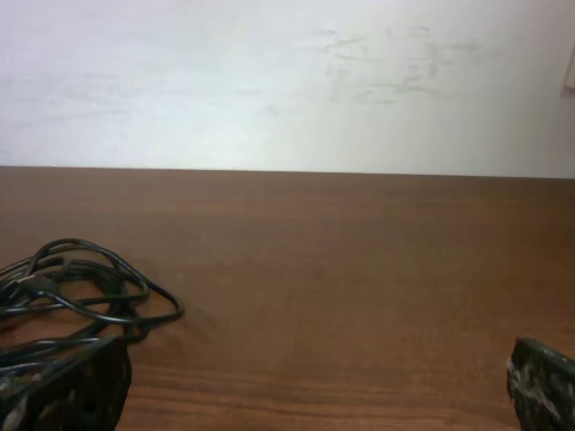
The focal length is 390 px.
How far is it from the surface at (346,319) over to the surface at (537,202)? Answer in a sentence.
The real-world distance between the surface at (346,319) and the surface at (537,202) is approximately 36.9 centimeters.
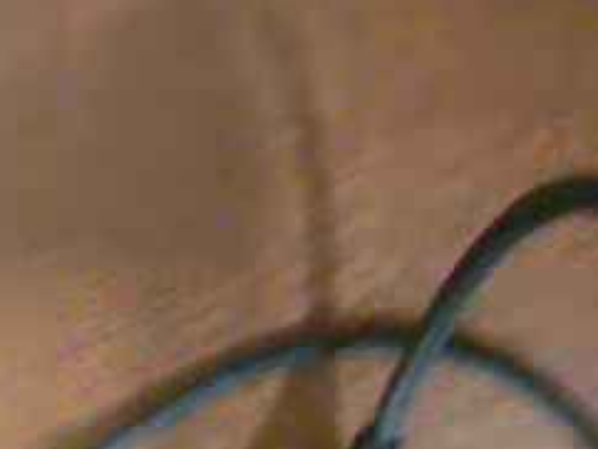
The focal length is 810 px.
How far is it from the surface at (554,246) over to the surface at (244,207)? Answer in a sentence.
The real-world distance between the surface at (554,246) and the surface at (244,207) is approximately 7.5 centimeters.
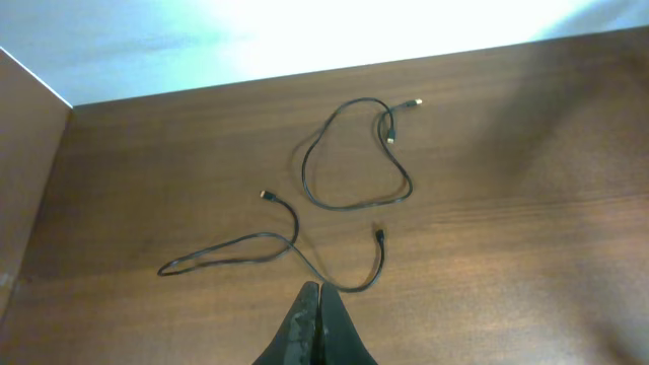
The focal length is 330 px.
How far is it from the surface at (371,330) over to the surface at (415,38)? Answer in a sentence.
The real-world distance between the surface at (371,330) and the surface at (415,38) is approximately 61.3 centimeters.
